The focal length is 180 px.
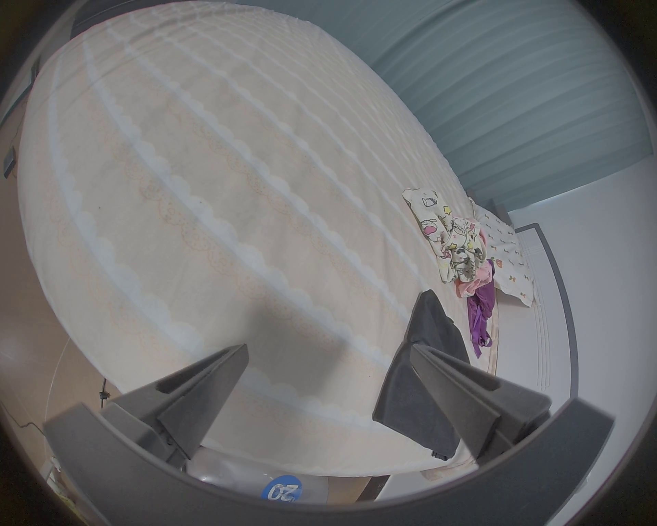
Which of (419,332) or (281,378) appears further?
(419,332)

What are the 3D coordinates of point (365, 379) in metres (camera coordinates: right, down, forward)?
(0.042, 0.130, 0.175)

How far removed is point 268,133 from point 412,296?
0.994 feet

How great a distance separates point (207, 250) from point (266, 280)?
5.2cm

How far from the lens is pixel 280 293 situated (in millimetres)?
146

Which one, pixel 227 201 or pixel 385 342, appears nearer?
pixel 227 201

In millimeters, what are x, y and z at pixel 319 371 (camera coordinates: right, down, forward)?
(-8, 99, 148)

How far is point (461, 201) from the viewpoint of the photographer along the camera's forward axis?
0.775 m

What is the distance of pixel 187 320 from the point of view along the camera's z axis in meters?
0.099

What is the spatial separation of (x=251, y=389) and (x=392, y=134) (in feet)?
1.959

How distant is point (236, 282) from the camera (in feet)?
0.419

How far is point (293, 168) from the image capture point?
186 millimetres

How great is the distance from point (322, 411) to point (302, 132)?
32.8cm

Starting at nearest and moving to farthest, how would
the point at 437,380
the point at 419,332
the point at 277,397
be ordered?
1. the point at 437,380
2. the point at 277,397
3. the point at 419,332

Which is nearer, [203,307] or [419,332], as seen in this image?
[203,307]

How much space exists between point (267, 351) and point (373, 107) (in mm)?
625

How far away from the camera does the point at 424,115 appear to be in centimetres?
100.1

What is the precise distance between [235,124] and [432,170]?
0.661 meters

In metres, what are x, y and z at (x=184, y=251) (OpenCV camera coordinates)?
(-0.105, -0.009, 0.109)

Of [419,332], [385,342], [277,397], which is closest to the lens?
[277,397]

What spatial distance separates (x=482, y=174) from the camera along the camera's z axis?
1.095m

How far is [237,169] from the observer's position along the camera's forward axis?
14.6 cm

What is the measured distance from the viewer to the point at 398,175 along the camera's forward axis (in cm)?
34.3
